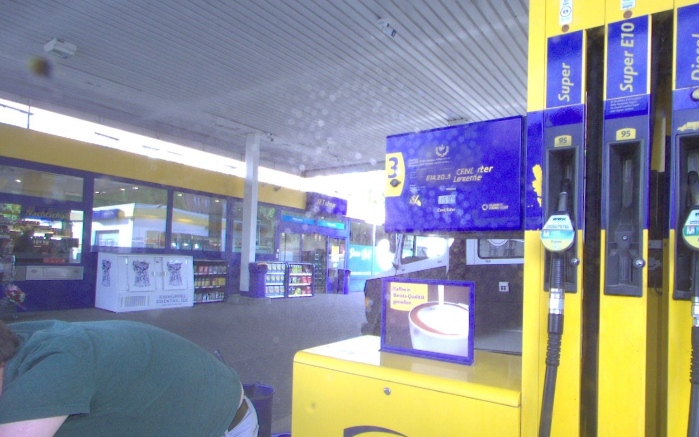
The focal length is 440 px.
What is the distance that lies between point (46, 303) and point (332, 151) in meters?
8.48

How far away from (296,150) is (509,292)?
10.6 meters

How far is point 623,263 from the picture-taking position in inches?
44.0

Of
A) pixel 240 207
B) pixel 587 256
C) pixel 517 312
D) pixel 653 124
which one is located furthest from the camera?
pixel 240 207

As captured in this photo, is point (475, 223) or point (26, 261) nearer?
point (475, 223)

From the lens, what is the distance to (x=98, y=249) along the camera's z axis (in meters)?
10.3

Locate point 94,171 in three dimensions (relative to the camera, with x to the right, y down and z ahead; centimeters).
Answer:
(-556, -97, 1018)

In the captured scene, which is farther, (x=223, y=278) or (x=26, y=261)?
(x=223, y=278)

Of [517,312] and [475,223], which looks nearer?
[475,223]

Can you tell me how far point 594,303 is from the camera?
4591mm

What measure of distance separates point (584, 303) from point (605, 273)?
12.9 feet

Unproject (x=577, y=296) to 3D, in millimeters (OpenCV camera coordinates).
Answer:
(2507, 821, 4680)

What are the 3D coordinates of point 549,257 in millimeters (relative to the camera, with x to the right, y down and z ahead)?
(575, 107, 1235)

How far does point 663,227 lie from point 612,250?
0.64ft

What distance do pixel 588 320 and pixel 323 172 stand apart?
533 inches

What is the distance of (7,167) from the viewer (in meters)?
9.61

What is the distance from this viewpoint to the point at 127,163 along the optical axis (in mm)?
10768

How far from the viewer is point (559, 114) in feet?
3.68

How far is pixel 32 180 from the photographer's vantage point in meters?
11.7

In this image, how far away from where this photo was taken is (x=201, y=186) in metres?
12.3

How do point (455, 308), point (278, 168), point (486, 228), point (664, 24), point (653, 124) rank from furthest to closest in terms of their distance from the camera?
point (278, 168) → point (455, 308) → point (486, 228) → point (653, 124) → point (664, 24)

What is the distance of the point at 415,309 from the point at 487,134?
4.66 meters

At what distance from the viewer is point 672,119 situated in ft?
3.31
